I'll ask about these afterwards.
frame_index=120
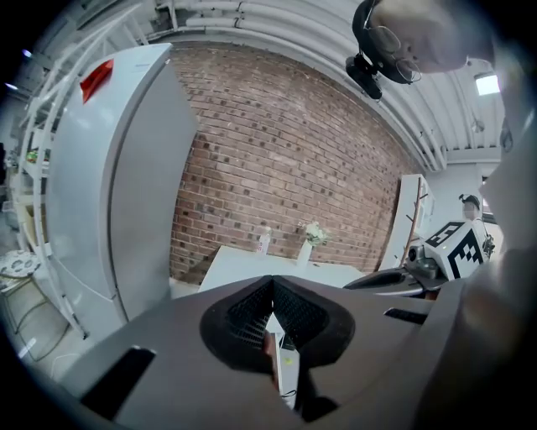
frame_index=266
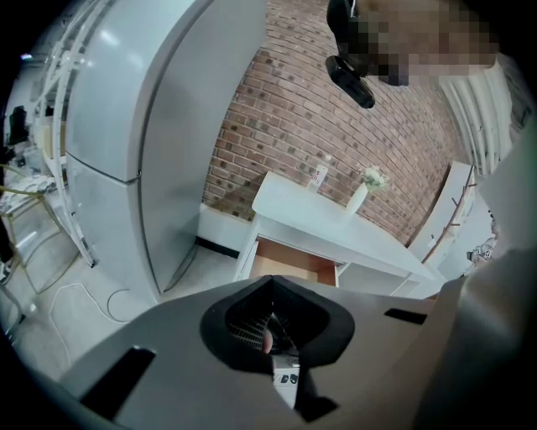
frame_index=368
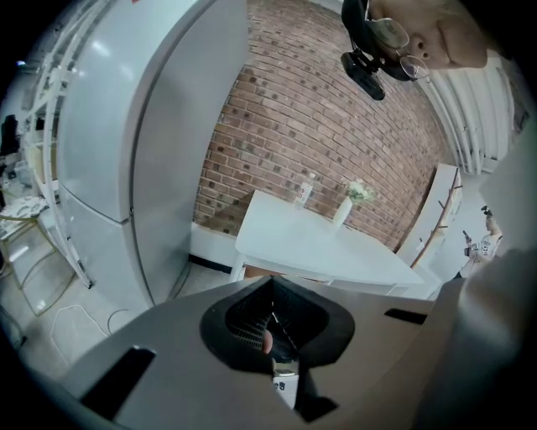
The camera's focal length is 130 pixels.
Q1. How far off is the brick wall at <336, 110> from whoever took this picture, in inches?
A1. 24.7 inches

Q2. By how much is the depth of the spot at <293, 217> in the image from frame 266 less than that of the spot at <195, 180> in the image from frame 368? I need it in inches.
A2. 14.2 inches

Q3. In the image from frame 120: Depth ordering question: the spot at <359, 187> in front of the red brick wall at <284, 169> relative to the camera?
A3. nope

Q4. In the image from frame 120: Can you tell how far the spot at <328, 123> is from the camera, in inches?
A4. 35.3 inches

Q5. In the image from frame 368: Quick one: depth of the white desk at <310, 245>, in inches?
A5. 15.8 inches

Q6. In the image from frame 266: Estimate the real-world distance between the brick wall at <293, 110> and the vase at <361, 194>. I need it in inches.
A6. 24.7 inches

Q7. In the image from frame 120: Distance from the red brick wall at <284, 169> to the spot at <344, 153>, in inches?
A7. 23.5 inches

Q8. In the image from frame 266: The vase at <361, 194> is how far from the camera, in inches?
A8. 26.0 inches

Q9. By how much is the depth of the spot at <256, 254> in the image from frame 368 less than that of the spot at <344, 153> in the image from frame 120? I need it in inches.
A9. 28.0 inches

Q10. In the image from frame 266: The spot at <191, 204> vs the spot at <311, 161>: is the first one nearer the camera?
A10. yep

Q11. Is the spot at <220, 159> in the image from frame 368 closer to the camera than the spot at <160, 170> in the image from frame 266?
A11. nope

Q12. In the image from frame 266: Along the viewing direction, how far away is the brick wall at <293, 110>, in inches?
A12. 23.6 inches

